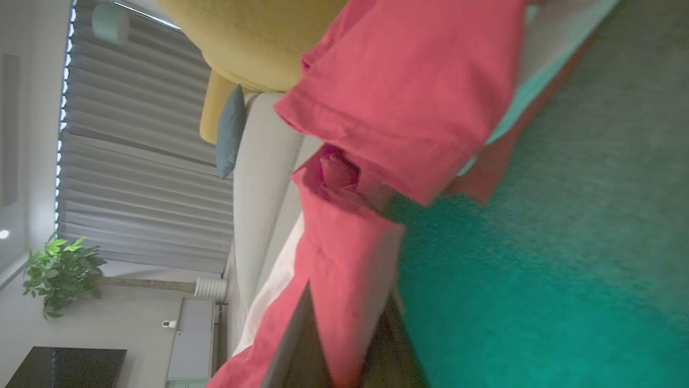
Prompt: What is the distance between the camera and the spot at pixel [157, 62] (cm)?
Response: 286 centimetres

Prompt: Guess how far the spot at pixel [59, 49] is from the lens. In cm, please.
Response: 250 centimetres

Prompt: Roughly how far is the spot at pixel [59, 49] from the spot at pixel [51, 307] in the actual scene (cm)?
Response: 260 centimetres

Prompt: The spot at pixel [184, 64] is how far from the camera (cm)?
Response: 295 centimetres

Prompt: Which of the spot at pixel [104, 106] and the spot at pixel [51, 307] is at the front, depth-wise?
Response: the spot at pixel [51, 307]

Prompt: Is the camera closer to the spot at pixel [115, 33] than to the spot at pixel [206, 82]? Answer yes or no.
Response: yes

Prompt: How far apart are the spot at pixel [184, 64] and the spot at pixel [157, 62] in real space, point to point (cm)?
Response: 27 centimetres

